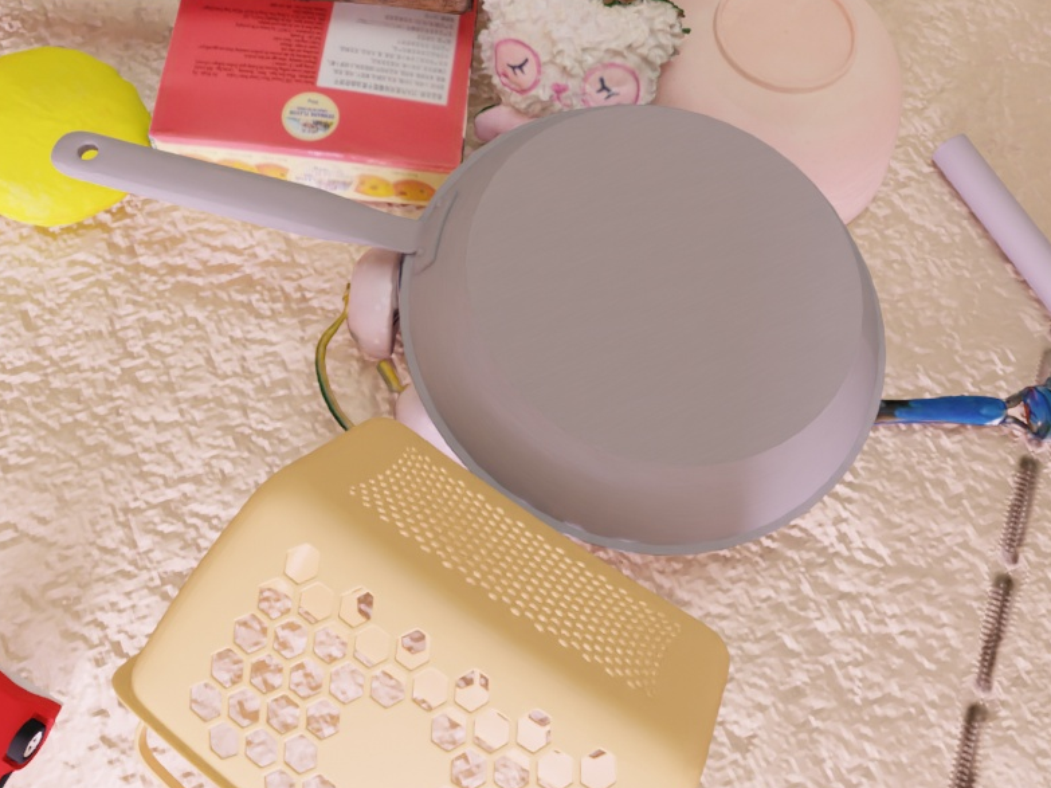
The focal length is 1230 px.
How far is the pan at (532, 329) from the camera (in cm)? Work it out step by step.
Opposite edges: (85, 134), (670, 556)
Physical size ~ 28.9 cm
Size in pixels = sqrt((670 - 85)**2 + (556 - 134)**2) = 721 px
Depth = focal length * physical size / size in pixels = 1230 * 28.9 / 721 = 49.3 cm
